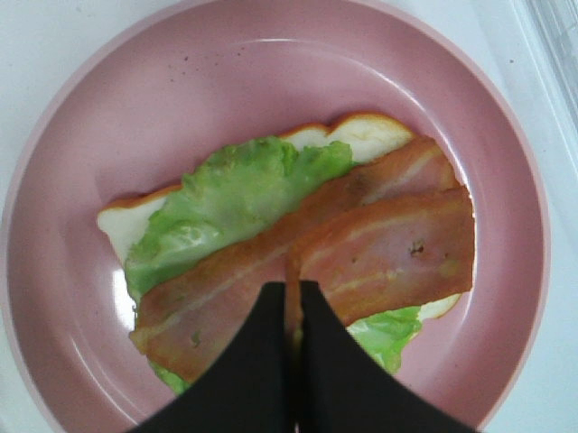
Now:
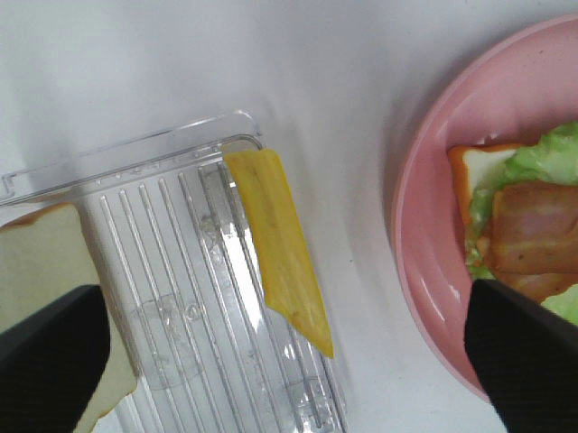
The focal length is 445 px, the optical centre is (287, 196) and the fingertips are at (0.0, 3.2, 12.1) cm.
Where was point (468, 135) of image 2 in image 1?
[127, 183]
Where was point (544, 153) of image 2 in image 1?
[195, 196]
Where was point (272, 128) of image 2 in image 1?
out of view
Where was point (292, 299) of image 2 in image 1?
out of view
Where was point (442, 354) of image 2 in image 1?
out of view
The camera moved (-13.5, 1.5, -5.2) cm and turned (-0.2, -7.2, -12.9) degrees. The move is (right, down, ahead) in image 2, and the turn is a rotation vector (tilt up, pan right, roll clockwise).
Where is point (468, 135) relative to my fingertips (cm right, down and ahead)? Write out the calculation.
In image 1: (127, 183)
Lens distortion: small
Without the rotation = (127, 183) rotated by (0.2, 7.2, 12.9) degrees = (194, 154)
Disparity in x = 194 - 468 = -274 px
Pixels from centre = 194 - 287 = -93 px
Depth = (focal length × move right - pixels from centre × move ahead) / disparity = (445 × (-13.5) - (-93) × (-5.2)) / (-274) = (-6007.5 - 483.6) / (-274) = -6491.1 / (-274) = 23.7 cm
Right of the camera = (x - centre x) × depth / focal length = (468 - 287) × 23.7 / 445 = 9.6 cm
Down from the camera = (y - centre y) × depth / focal length = (135 - 196) × 23.7 / 445 = -3.2 cm
Offset = (right, down, depth) - fingertips = (9.6, -3.2, 23.7) - (0.0, 3.2, 12.1) = (9.6, -6.4, 11.6) cm
Between the fingers? no
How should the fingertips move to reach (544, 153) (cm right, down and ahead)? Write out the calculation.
In image 1: (195, 196)
Lens distortion: small
Without the rotation = (195, 196) rotated by (0.2, 7.2, 12.9) degrees = (254, 180)
Disparity in x = 254 - 544 = -290 px
Pixels from centre = 254 - 287 = -33 px
Depth = (focal length × move right - pixels from centre × move ahead) / disparity = (445 × (-13.5) - (-33) × (-5.2)) / (-290) = (-6007.5 - 171.6) / (-290) = -6179.1 / (-290) = 21.3 cm
Right of the camera = (x - centre x) × depth / focal length = (544 - 287) × 21.3 / 445 = 12.3 cm
Down from the camera = (y - centre y) × depth / focal length = (153 - 196) × 21.3 / 445 = -2.1 cm
Offset = (right, down, depth) - fingertips = (12.3, -2.1, 21.3) - (0.0, 3.2, 12.1) = (12.3, -5.3, 9.2) cm
Between the fingers? no
